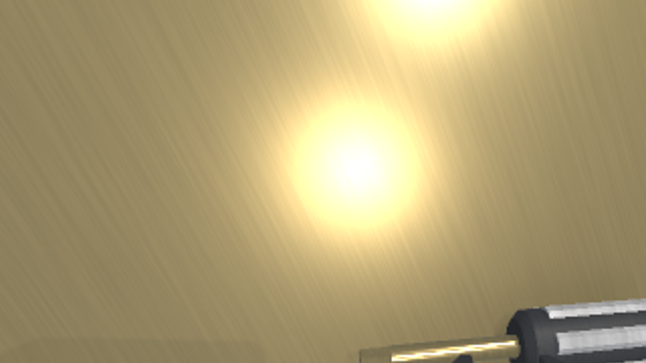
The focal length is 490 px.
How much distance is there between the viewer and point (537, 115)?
0.161 metres

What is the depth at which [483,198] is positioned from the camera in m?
0.163

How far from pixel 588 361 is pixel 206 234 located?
0.130 meters

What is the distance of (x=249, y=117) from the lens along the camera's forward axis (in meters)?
0.163

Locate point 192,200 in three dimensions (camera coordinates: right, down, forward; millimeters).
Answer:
(-37, 7, 165)

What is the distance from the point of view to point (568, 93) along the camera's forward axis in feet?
0.524

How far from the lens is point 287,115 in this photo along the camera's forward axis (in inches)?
6.39

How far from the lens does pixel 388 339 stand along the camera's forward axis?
16.9 centimetres

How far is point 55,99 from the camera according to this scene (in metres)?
0.163

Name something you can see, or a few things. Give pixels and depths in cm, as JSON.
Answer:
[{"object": "screwdriver", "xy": [556, 333], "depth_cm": 14.4}]

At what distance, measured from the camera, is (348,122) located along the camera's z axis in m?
0.162

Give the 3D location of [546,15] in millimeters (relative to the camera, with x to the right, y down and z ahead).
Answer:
(74, -55, 158)
